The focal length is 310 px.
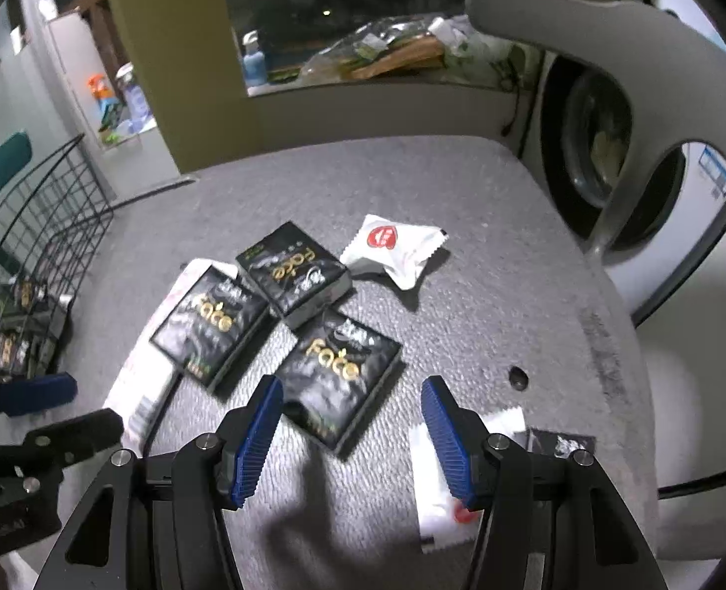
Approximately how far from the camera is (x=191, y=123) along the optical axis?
0.384 m

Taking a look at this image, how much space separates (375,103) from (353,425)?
29.38 inches

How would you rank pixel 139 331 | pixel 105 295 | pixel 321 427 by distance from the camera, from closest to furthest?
pixel 321 427 < pixel 139 331 < pixel 105 295

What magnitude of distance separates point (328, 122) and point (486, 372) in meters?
0.738

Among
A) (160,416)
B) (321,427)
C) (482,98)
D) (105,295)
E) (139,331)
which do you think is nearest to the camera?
(321,427)

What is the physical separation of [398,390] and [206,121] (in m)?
0.546

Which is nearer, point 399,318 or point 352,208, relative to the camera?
point 399,318

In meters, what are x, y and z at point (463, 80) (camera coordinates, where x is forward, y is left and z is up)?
(0.598, -0.258, 0.536)

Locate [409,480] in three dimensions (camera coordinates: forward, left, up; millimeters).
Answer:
(120, -22, -85)

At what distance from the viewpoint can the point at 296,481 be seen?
4.80 inches

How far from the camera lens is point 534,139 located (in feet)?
2.088

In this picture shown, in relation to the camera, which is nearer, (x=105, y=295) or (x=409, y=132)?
(x=105, y=295)

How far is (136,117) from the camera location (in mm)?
633

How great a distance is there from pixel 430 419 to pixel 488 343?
6.9 cm

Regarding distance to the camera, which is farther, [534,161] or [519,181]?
[534,161]

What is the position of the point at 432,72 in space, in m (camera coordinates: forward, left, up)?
(0.596, -0.179, 0.551)

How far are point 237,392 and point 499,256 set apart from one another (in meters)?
0.180

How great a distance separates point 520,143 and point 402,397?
863 millimetres

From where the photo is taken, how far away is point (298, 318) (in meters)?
0.157

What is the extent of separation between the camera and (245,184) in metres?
0.252

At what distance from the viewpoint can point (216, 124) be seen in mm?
473

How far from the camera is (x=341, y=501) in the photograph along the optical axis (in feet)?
0.381

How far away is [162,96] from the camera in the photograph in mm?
291
